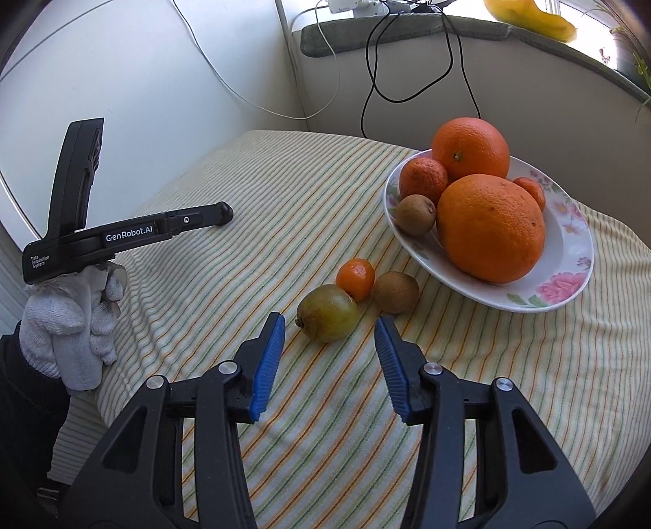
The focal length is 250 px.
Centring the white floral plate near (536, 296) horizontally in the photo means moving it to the left.
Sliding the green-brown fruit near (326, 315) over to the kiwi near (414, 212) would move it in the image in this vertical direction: up.
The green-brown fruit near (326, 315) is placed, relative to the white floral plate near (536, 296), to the left in this shot.
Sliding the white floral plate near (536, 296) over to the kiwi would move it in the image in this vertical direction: up.
